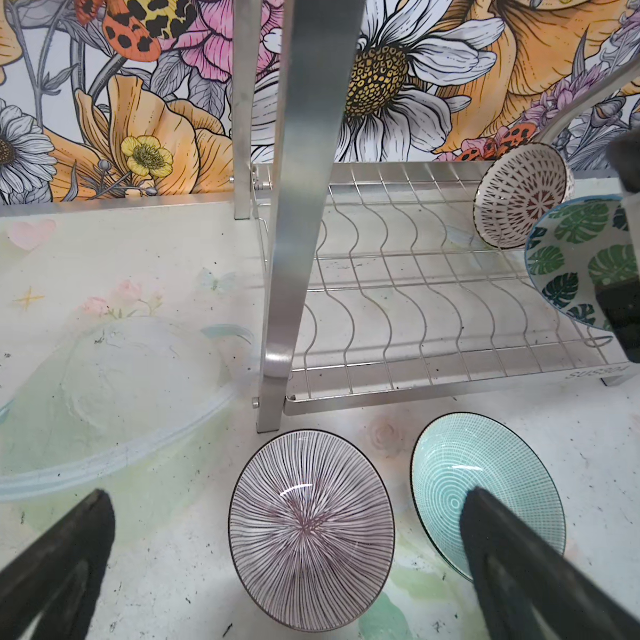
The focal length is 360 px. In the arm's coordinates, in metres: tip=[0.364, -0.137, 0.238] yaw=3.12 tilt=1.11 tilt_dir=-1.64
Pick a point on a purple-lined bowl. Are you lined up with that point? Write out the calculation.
Purple-lined bowl: at (312, 532)
Going straight down, the gripper lands at: (260, 567)
Error right in the picture ≈ 0.042 m
Error up in the picture ≈ 0.023 m
Picture right, in the arm's axes = (cos(yaw), sin(yaw)) = (cos(3.12), sin(3.12)) = (-1.000, 0.022)
Picture up, in the arm's axes = (-sin(yaw), cos(yaw)) = (-0.022, -1.000)
Move = error right * picture right + error up * picture up = 0.042 * (-1.000, 0.022) + 0.023 * (-0.022, -1.000) = (-0.043, -0.022) m
Target = tip + move = (0.364, -0.137) + (-0.043, -0.022) = (0.321, -0.159) m
Length of the move = sqrt((-0.043)^2 + (-0.022)^2) = 0.048 m
Lined up (within 0.02 m)? 0.048 >= 0.02, so no
